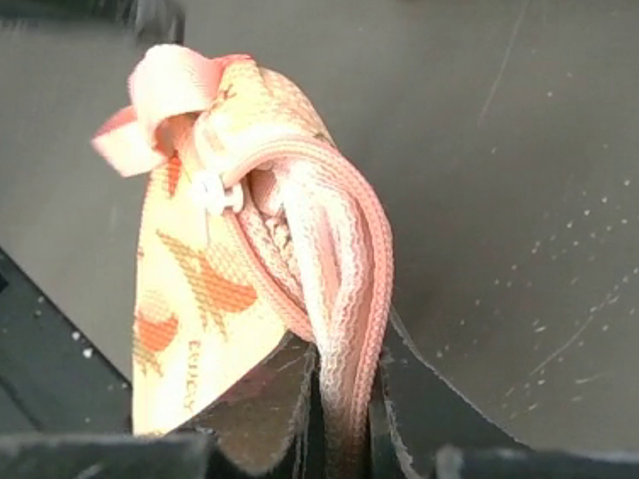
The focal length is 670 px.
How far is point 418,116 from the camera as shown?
0.42m

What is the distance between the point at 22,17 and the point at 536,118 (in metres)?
0.29

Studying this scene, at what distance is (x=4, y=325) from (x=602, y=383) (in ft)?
1.33

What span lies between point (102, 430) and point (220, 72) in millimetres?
348

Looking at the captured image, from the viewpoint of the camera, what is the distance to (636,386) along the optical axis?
1.077 feet

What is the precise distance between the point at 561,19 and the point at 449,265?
0.558 feet

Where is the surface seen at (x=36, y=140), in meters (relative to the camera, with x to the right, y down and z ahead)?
(-0.223, -0.079, 0.541)

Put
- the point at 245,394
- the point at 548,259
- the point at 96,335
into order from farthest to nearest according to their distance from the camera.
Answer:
1. the point at 96,335
2. the point at 548,259
3. the point at 245,394

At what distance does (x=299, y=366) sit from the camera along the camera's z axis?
10.1cm

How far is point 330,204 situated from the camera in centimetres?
10.3

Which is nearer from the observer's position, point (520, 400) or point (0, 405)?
point (520, 400)

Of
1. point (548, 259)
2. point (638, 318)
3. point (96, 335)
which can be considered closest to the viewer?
point (638, 318)

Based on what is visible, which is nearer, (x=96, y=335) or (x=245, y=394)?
(x=245, y=394)

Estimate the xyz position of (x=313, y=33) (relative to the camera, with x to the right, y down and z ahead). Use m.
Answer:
(-0.004, -0.146, 0.467)

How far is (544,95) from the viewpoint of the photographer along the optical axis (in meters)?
0.39

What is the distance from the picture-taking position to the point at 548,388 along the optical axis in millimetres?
345

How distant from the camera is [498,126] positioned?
1.294 ft

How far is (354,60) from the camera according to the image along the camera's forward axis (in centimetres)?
44.7

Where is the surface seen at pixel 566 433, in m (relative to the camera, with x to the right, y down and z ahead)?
(0.127, 0.100, 0.335)

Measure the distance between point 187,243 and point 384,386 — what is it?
12.3 centimetres

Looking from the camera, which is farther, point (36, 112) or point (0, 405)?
point (36, 112)

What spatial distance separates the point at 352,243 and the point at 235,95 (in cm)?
5.1

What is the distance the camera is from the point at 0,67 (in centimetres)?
58.1
